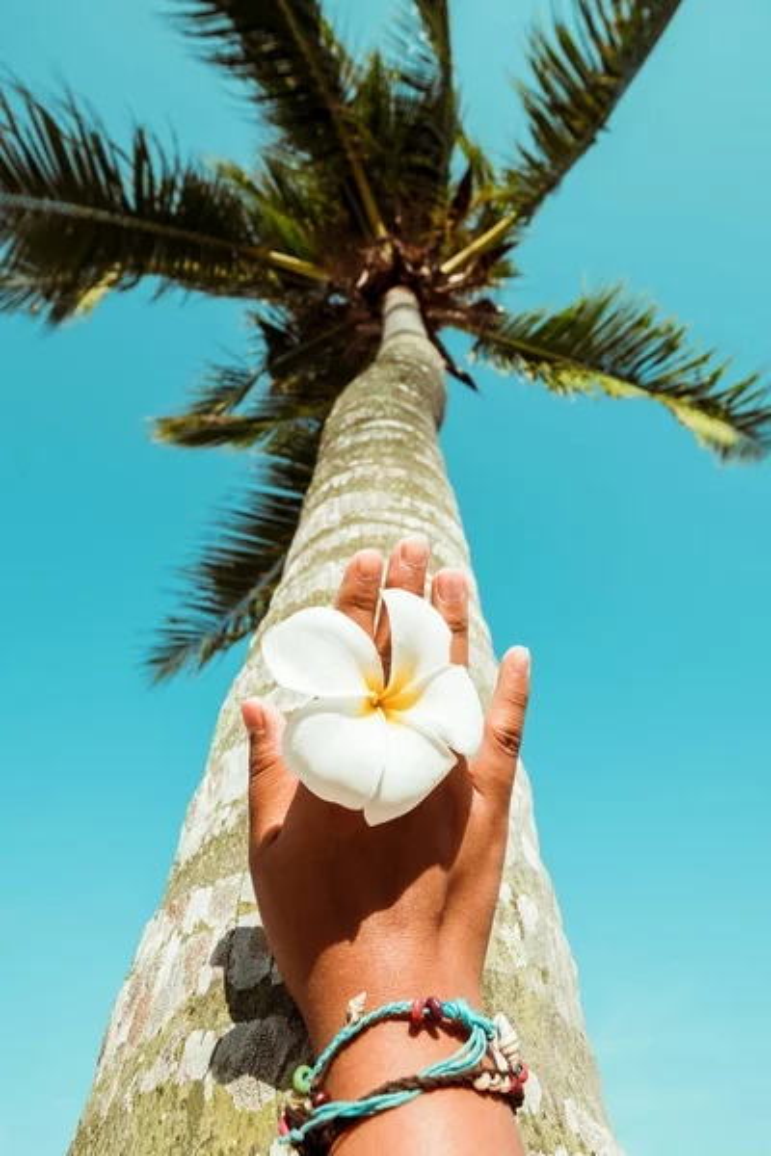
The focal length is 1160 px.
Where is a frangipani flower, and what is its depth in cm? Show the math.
Position in the image: (372, 713)
Endpoints: (317, 607), (425, 796)
Size in pixels = sqrt((425 - 317)**2 + (796 - 607)**2) = 218 px
Physical size ~ 7.0 cm
Depth = focal length * physical size / size in pixels = 1160 * 7.0 / 218 = 37.2 cm
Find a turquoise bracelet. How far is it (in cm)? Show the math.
Position in the image: (432, 1074)
Endpoints: (282, 1118), (515, 1033)
Size in pixels = sqrt((515 - 282)**2 + (1118 - 1033)**2) = 248 px
Physical size ~ 7.3 cm
Depth = focal length * physical size / size in pixels = 1160 * 7.3 / 248 = 34.1 cm
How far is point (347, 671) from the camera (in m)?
0.379
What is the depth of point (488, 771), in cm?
41.7
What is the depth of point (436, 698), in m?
0.380
